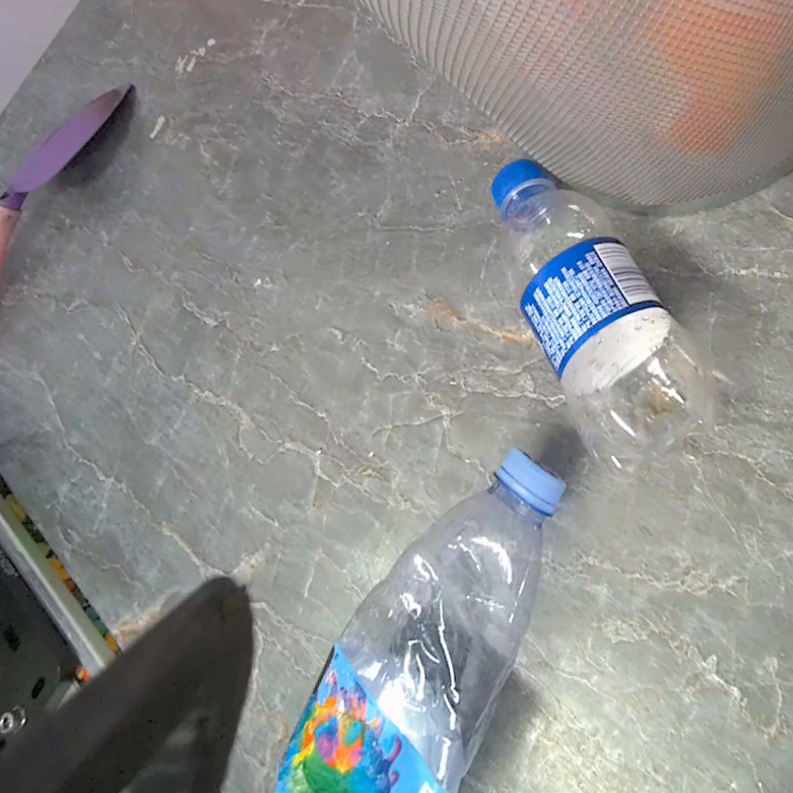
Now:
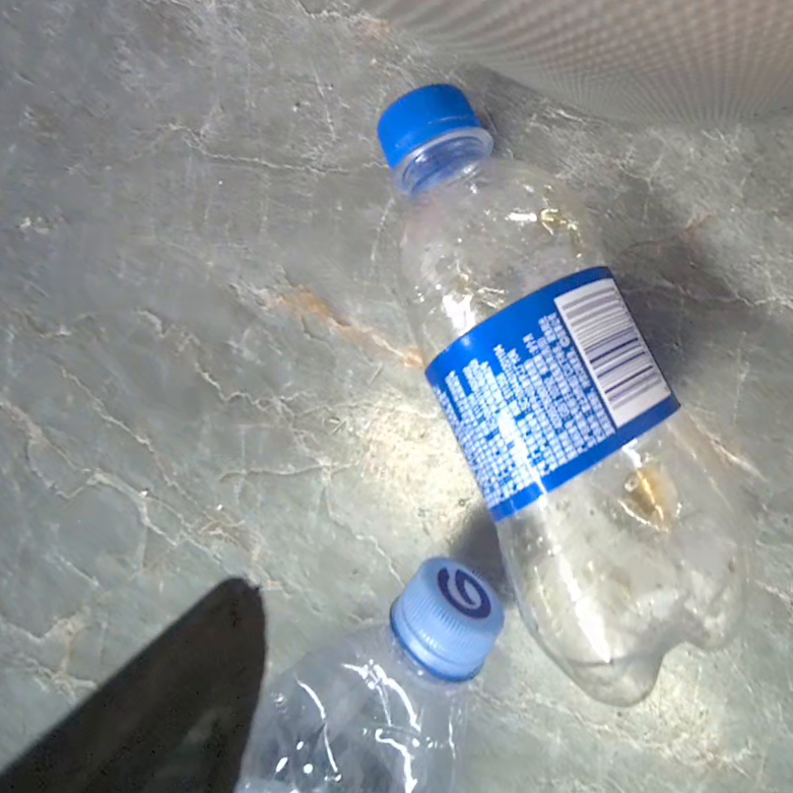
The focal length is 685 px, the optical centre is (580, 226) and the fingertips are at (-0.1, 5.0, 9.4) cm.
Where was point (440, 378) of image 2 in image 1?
[529, 295]
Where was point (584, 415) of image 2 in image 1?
[610, 297]
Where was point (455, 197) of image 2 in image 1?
[532, 217]
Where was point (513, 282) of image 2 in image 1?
[569, 241]
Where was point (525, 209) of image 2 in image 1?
[575, 222]
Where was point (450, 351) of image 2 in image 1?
[533, 281]
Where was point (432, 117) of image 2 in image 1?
[521, 175]
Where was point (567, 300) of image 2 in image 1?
[600, 246]
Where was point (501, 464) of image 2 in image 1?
[565, 329]
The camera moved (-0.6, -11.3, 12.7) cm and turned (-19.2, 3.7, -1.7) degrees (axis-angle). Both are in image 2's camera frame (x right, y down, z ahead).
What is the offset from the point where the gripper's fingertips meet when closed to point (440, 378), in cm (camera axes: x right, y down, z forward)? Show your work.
In image 1: (529, 295)
Lens distortion: small
With the camera's turn undone = (529, 295) rotated by (19.2, -3.7, 1.7) degrees = (484, 60)
Disparity in y = 60 - 378 = -318 px
Pixels from centre = 60 - 226 = -166 px
Depth = (focal length × move down - pixels from centre × move ahead) / disparity = (685 × (-11.3) - (-166) × 12.7) / (-318) = (-7740.5 - (-2108.2)) / (-318) = -5632.3 / (-318) = 17.7 cm
Right of the camera ≈ -3.6 cm
Down from the camera ≈ 3.7 cm
From the fingertips = (right, down, depth) - fingertips = (-3.6, 3.7, 17.7) - (-0.1, 5.0, 9.4) = (-3.5, -1.3, 8.3) cm
Between the fingers? no
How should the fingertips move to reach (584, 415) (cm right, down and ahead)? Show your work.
In image 1: (610, 297)
Lens distortion: small
With the camera's turn undone = (610, 297) rotated by (19.2, -3.7, 1.7) degrees = (567, 64)
Disparity in y = 64 - 415 = -351 px
Pixels from centre = 64 - 226 = -162 px
Depth = (focal length × move down - pixels from centre × move ahead) / disparity = (685 × (-11.3) - (-162) × 12.7) / (-351) = (-7740.5 - (-2057.4)) / (-351) = -5683.1 / (-351) = 16.2 cm
Right of the camera ≈ 0.1 cm
Down from the camera ≈ 4.2 cm
From the fingertips = (right, down, depth) - fingertips = (0.1, 4.2, 16.2) - (-0.1, 5.0, 9.4) = (0.2, -0.8, 6.8) cm
Between the fingers? no
